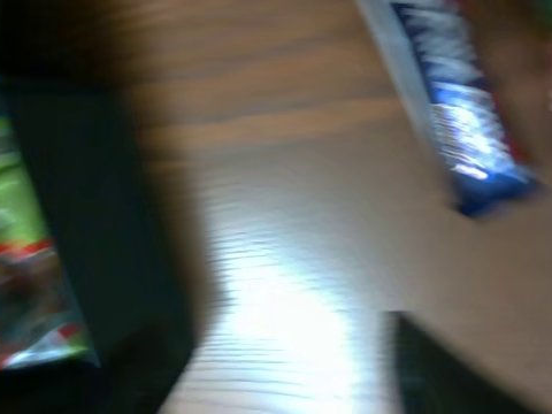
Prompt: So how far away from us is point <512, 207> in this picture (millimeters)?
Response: 187

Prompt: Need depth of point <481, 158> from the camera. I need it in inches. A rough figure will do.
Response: 6

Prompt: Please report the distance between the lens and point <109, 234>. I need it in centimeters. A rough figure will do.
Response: 19

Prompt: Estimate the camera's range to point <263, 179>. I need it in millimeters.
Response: 211

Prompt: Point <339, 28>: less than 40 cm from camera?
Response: Yes.

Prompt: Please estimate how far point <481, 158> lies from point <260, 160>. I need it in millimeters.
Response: 109

